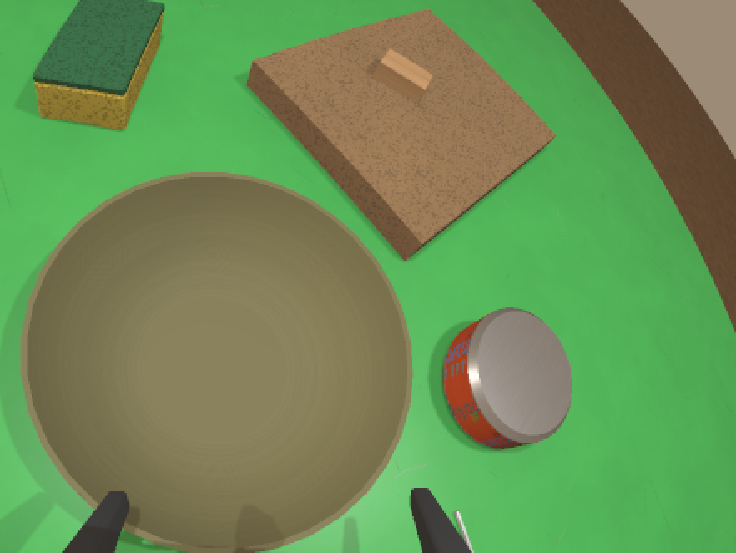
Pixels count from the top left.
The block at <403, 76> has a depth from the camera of 34.6 centimetres.
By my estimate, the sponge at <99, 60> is 25.3 centimetres from the camera.
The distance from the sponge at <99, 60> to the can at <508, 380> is 31.1 centimetres.
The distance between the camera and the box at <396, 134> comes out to 33.8 centimetres.
